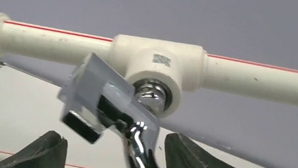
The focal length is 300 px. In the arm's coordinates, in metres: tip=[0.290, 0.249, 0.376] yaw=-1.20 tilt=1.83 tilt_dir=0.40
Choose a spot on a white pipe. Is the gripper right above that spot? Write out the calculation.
White pipe: at (57, 33)
Going straight down, the gripper lands at: (114, 139)
Gap right in the picture ≈ -0.044 m
Gap up in the picture ≈ 0.092 m
Picture right, in the arm's axes = (cos(yaw), sin(yaw)) = (cos(-1.20), sin(-1.20)) = (0.362, -0.932)
Picture up, in the arm's axes = (-sin(yaw), cos(yaw)) = (0.932, 0.362)
Move = gap right × picture right + gap up × picture up = -0.044 × (0.362, -0.932) + 0.092 × (0.932, 0.362) = (0.070, 0.074) m
Target = tip + move = (0.290, 0.249) + (0.070, 0.074) = (0.360, 0.323) m
Distance to move = √(0.070² + 0.074²) = 0.102 m
Lined up (within 0.02 m)? 0.102 ≥ 0.02, so no
